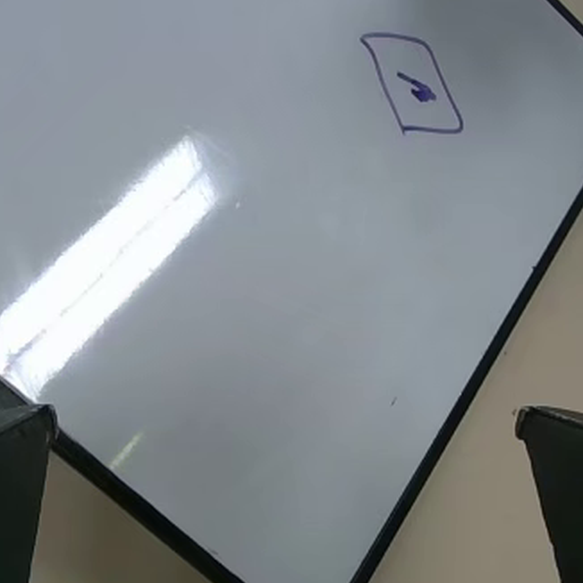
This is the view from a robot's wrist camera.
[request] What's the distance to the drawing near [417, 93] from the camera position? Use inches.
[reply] roughly 10.0 inches
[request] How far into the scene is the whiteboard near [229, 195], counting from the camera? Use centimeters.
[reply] roughly 21.5 centimeters
